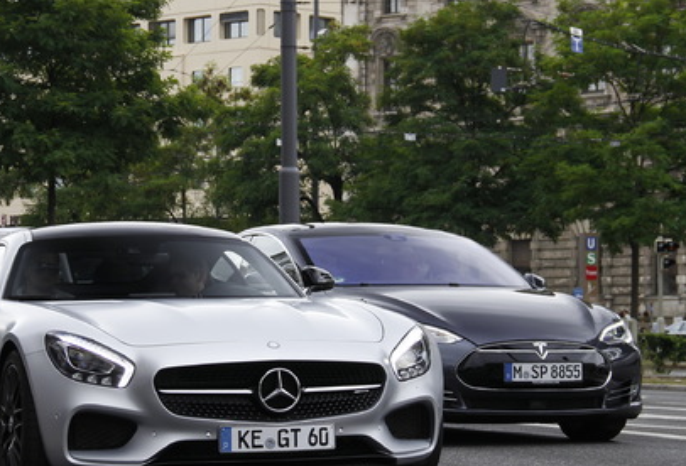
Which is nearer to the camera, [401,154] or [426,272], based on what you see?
[426,272]

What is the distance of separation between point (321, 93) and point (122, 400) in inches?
2141

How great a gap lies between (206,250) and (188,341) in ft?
5.13

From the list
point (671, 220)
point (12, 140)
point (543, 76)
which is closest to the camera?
point (12, 140)

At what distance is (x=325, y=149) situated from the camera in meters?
62.7

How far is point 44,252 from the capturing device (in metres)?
10.5

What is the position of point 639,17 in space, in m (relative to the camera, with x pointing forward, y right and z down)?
(49.41, 7.19, -5.22)

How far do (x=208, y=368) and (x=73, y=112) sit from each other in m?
30.5

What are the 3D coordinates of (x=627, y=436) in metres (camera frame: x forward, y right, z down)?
(14.17, 1.98, 1.42)

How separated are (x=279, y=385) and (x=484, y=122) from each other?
49959mm

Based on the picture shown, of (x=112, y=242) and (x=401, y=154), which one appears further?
(x=401, y=154)

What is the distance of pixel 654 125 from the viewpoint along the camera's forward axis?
160 feet

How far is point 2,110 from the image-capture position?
39.6 meters

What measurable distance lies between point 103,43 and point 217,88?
127 feet

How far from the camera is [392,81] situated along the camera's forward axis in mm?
60693

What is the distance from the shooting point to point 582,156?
166 feet

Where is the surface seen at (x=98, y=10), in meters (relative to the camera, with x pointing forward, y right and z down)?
(38.92, -4.69, -4.27)

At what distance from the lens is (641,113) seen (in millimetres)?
50645

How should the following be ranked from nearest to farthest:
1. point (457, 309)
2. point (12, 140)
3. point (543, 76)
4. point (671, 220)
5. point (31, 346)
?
point (31, 346) < point (457, 309) < point (12, 140) < point (671, 220) < point (543, 76)

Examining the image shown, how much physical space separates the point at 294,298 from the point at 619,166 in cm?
3939

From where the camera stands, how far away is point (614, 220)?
159ft

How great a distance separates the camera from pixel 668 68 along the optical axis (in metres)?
49.6
